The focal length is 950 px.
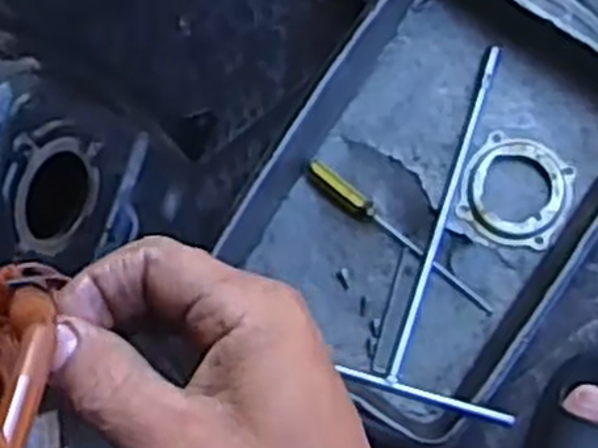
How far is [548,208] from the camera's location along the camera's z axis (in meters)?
0.769

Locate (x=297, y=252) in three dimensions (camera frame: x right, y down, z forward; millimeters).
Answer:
(0, 25, 785)

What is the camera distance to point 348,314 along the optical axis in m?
0.775

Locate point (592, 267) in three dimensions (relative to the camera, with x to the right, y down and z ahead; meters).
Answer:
(0.238, 0.036, 0.763)

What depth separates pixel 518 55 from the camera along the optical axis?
788mm

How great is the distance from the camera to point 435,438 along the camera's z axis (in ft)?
2.318

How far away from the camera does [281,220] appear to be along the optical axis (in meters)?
0.791

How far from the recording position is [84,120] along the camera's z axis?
60.5cm

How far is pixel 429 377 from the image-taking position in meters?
0.758

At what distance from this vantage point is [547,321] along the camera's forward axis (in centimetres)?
75.6

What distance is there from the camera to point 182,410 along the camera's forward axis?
267 mm

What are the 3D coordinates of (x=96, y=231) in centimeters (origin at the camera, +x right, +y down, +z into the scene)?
(-13.3, 0.7, 63.5)

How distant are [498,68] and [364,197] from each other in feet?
0.494
